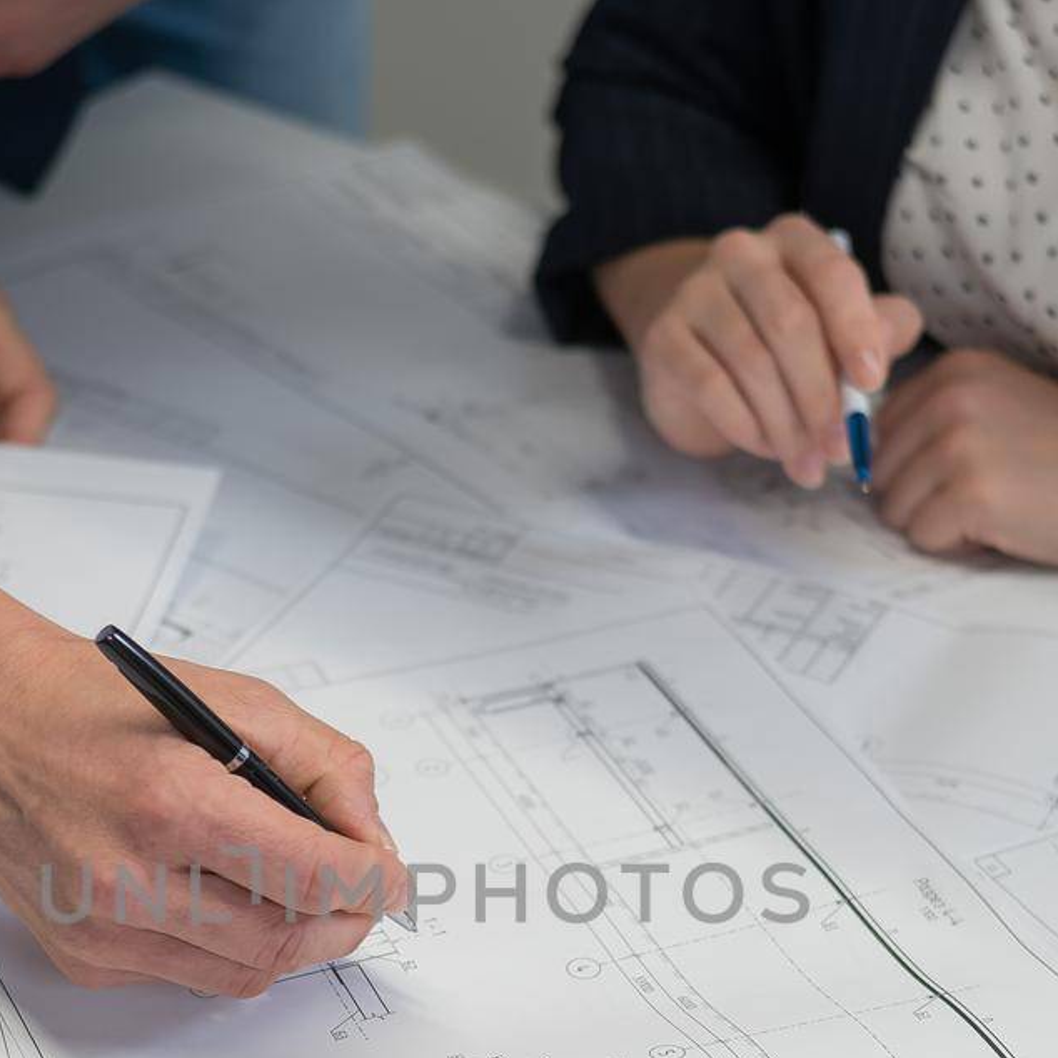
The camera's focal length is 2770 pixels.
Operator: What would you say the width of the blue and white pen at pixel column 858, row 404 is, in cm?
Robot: 1.2 cm
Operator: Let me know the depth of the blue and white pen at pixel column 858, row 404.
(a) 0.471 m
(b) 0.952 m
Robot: b
